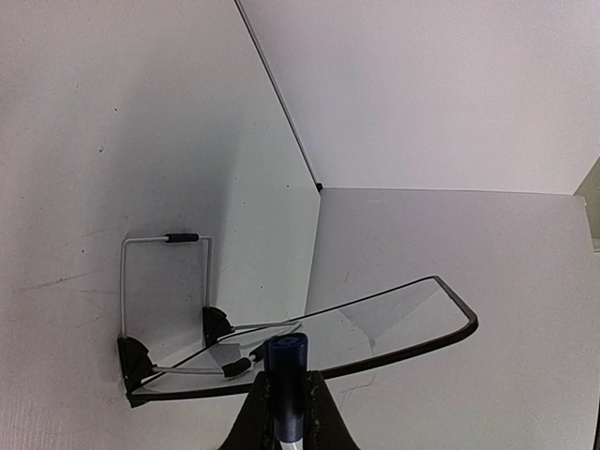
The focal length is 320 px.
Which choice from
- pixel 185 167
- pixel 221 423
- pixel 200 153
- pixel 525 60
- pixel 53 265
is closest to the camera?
pixel 53 265

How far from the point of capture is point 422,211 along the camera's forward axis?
0.984m

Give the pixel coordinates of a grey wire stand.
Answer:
(181,238)

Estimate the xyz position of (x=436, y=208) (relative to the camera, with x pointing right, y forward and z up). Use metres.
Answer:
(0.473, 0.973, 0.035)

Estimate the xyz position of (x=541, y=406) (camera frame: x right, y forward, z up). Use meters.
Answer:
(0.723, 0.615, -0.542)

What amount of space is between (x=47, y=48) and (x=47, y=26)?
0.063 ft

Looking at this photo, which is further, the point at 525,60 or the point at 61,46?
the point at 525,60

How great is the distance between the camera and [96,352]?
237 millimetres

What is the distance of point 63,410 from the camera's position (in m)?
0.190

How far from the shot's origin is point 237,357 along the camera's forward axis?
26.7 cm

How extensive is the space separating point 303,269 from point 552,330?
2.622 feet

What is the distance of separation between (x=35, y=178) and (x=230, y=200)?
1.039 feet

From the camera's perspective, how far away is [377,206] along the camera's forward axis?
40.70 inches

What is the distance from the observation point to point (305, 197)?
34.50 inches

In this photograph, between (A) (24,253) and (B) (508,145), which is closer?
(A) (24,253)

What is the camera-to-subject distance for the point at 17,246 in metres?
0.172

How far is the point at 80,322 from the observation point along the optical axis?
0.737 ft

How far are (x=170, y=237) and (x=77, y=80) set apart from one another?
19.7 cm
